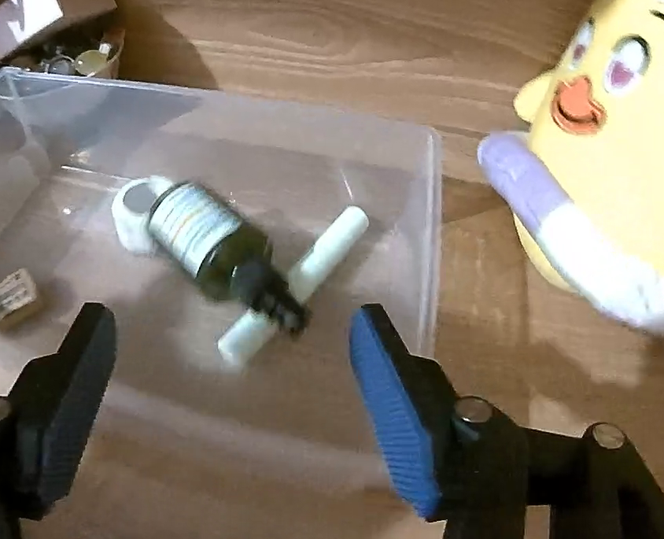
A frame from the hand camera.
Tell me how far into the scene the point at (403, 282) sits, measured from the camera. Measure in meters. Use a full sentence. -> In camera coordinates, the point at (403, 282) has a depth of 0.259 meters.
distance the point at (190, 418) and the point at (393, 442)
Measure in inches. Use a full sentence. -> The estimated distance from the point at (393, 442) to the point at (190, 418) is 2.7 inches.
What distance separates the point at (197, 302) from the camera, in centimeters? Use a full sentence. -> The point at (197, 302) lies at roughly 24.0 centimeters from the camera.
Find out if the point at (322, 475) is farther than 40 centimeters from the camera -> No
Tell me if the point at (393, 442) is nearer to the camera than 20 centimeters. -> Yes
